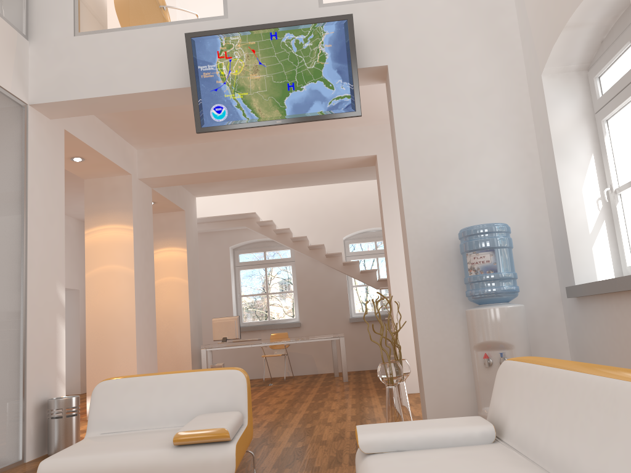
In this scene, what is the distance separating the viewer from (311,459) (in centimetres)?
361

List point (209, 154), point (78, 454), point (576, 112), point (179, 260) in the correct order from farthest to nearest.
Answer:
point (179, 260), point (209, 154), point (576, 112), point (78, 454)

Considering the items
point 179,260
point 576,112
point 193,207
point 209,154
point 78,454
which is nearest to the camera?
point 78,454

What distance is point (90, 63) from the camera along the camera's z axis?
4.82 m

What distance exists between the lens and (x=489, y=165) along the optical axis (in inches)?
174

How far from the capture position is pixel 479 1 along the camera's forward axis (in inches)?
183

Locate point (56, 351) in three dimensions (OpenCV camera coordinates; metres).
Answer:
(-2.31, 1.03, 4.89)

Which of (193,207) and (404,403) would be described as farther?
(193,207)

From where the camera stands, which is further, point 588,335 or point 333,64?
point 333,64

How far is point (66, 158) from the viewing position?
6226 mm

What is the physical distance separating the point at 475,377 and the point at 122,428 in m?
2.37

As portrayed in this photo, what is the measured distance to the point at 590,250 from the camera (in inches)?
156

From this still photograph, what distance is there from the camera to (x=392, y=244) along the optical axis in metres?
6.83

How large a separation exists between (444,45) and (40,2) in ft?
11.9

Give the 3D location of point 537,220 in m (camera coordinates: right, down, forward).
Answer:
(1.75, -0.13, 4.32)

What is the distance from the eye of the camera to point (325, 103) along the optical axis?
4505 mm

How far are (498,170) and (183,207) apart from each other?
5987 millimetres

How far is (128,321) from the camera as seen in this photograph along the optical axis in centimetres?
671

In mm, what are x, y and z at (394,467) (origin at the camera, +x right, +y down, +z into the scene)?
(269, 785, 1858)

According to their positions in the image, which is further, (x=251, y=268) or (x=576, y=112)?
(x=251, y=268)

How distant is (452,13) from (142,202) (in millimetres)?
4604

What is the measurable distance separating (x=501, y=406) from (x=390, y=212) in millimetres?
4780

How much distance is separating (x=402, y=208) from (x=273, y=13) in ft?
6.73
